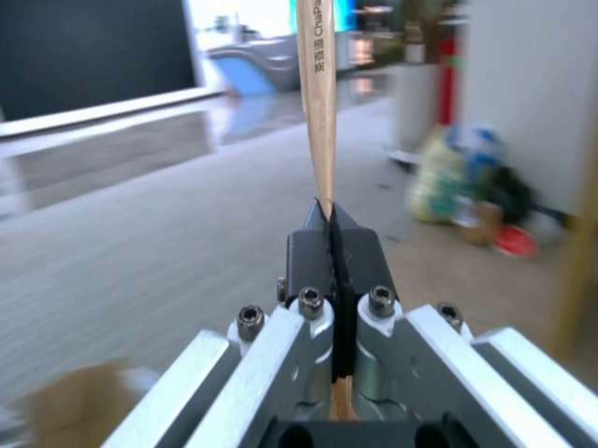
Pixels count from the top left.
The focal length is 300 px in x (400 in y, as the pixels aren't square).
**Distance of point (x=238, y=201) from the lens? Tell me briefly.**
The camera sees point (x=238, y=201) at a depth of 185.2 cm.

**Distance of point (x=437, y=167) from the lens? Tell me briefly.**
The camera sees point (x=437, y=167) at a depth of 130.6 cm.

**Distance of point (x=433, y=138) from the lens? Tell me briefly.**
The camera sees point (x=433, y=138) at a depth of 137.5 cm.

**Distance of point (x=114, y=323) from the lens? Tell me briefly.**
The camera sees point (x=114, y=323) at a depth of 105.3 cm.

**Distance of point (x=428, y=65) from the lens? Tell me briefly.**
The camera sees point (x=428, y=65) at a depth of 161.3 cm.

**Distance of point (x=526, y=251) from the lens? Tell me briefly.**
The camera sees point (x=526, y=251) at a depth of 107.1 cm.

